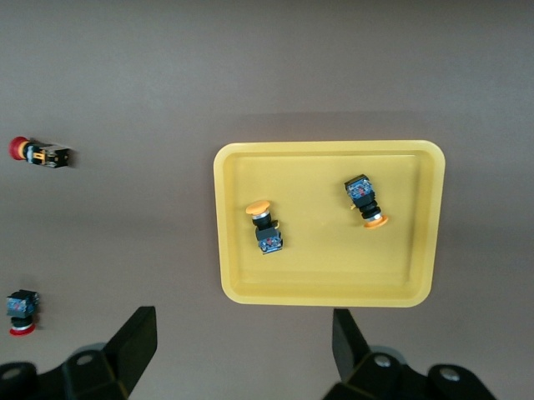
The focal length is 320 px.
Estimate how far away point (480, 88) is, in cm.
45.3
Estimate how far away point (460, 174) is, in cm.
48.5
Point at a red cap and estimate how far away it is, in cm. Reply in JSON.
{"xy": [17, 148], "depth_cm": 50.2}
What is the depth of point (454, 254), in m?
0.516
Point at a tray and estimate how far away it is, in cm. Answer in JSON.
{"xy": [326, 270], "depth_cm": 54.2}
